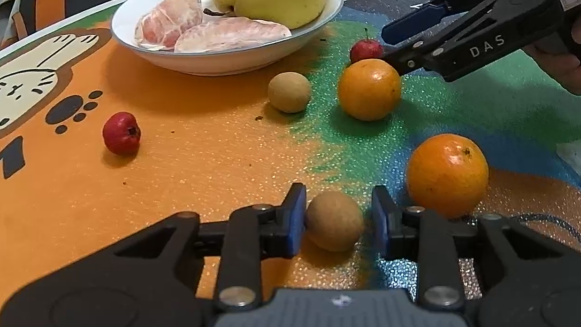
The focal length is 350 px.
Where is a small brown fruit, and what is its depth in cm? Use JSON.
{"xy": [335, 221], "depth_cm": 13.6}
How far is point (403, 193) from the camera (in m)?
0.18
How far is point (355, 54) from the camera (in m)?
0.26
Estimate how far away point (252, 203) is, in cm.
16.6
